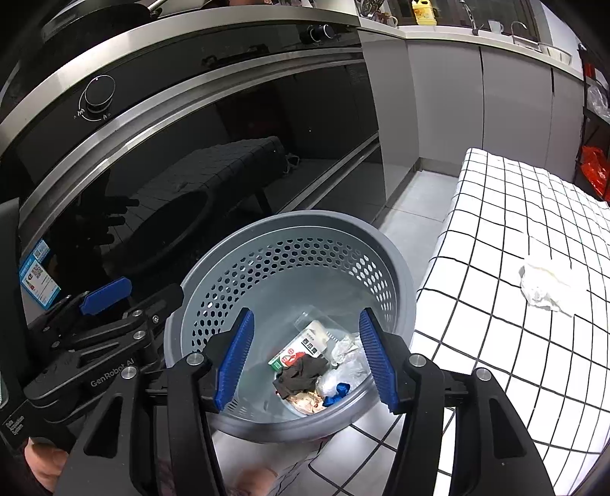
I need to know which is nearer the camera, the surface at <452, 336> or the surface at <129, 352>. The surface at <129, 352> sits closer.
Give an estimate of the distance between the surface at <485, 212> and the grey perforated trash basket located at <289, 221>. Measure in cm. I'd say 27.6 cm.
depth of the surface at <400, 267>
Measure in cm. Approximately 20.3 cm.
